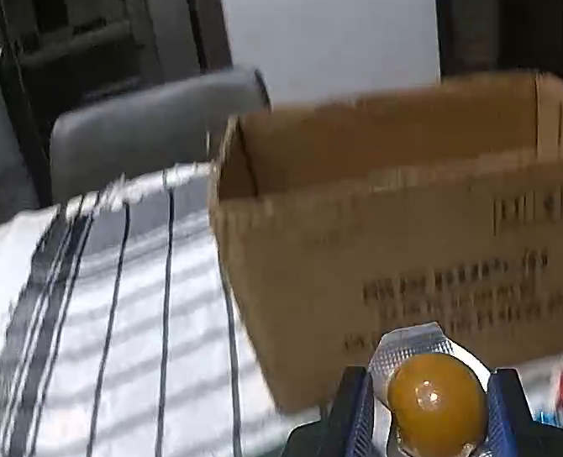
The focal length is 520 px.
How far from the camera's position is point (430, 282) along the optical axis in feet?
0.852

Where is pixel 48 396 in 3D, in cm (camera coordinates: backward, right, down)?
(-39.1, -20.6, 13.4)

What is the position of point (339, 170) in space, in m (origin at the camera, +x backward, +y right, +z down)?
(-0.385, 0.042, -0.043)

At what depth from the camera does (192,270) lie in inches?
19.64

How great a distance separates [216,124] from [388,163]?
433 mm

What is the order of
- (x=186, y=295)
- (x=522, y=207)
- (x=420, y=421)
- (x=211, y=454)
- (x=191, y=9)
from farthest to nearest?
1. (x=191, y=9)
2. (x=186, y=295)
3. (x=211, y=454)
4. (x=522, y=207)
5. (x=420, y=421)

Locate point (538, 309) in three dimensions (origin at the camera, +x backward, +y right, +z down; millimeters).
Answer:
(-271, 148, 48)

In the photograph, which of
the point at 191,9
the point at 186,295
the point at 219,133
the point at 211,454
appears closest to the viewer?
the point at 211,454

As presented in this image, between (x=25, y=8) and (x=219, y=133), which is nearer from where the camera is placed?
(x=219, y=133)

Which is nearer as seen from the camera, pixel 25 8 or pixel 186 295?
pixel 186 295

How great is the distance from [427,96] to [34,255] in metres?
0.524

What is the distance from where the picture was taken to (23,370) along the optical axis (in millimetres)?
430

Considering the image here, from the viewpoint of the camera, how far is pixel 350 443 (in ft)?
0.296

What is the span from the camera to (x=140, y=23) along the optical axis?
1.569 meters

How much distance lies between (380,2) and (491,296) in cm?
127.5

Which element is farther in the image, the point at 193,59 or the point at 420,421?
the point at 193,59

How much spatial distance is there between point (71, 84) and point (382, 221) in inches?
138.00

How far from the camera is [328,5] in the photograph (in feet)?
4.392

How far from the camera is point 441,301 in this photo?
0.873 ft

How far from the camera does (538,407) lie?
10.67 inches

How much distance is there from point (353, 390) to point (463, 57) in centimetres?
368.7

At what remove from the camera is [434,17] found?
136.5cm

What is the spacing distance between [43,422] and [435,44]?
55.21 inches
